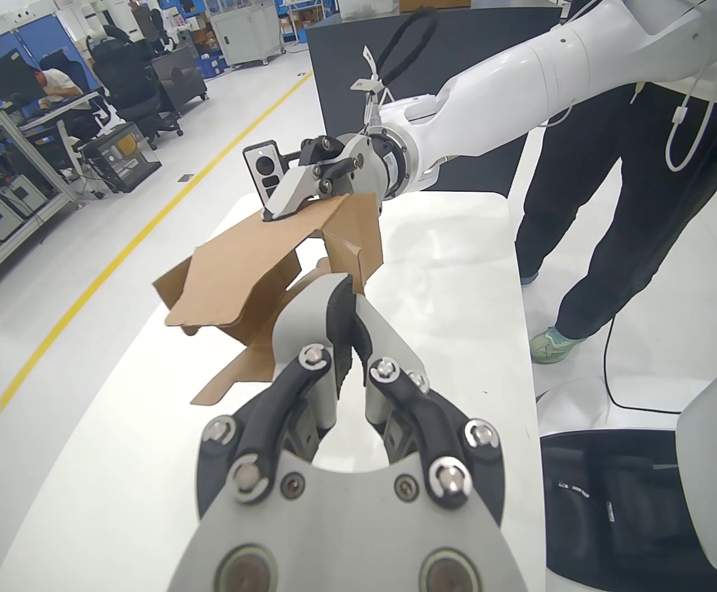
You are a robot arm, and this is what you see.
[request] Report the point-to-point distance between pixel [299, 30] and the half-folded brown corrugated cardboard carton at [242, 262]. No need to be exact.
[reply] 713 centimeters
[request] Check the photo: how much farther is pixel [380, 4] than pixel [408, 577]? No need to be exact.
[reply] 74 centimeters
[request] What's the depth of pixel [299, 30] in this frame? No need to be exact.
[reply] 492 centimeters
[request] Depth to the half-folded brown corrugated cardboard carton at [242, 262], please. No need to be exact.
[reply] 15 centimeters
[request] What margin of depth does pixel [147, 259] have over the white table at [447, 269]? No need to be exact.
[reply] 123 centimeters
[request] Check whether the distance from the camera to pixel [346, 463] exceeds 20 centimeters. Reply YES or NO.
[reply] YES
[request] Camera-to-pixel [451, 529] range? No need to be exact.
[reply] 5 centimeters
